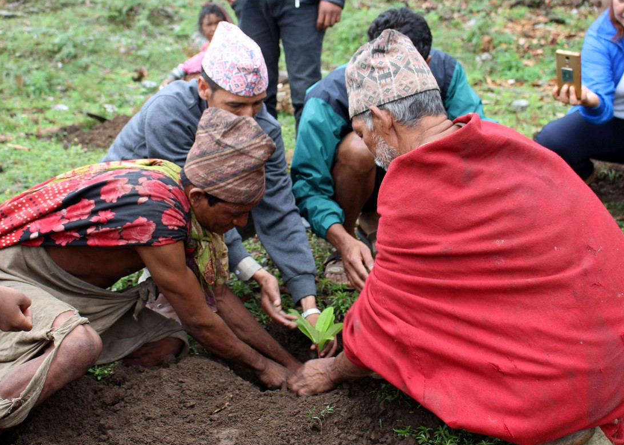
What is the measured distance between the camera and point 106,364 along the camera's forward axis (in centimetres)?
282

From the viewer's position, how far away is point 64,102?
6537mm

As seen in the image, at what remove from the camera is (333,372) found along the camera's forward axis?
2.68 meters

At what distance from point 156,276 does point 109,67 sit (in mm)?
5792

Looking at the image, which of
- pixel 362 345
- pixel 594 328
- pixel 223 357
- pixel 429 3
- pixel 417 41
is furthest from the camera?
pixel 429 3

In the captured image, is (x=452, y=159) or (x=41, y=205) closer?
(x=452, y=159)

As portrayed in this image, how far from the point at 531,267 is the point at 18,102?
237 inches

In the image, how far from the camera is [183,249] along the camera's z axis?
2573mm

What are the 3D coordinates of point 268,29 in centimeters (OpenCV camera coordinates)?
(-35, -156, 486)

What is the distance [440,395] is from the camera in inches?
82.9

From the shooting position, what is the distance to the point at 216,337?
2.74 meters

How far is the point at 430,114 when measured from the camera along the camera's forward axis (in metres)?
2.35

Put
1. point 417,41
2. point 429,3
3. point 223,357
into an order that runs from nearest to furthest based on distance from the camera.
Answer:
point 223,357 < point 417,41 < point 429,3

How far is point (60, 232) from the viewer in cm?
246

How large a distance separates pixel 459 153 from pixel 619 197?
326cm

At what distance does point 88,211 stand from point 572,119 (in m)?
3.47

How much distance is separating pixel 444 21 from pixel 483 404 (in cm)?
800

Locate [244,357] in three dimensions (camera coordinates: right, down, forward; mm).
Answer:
(-315, 634, 2843)

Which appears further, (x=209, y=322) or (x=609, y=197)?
(x=609, y=197)

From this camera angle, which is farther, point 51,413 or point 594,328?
point 51,413

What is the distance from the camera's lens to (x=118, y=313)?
2.81 m

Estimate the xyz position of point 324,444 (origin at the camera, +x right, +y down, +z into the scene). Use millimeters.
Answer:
(49, 869, 2369)

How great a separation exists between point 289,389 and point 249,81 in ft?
4.99
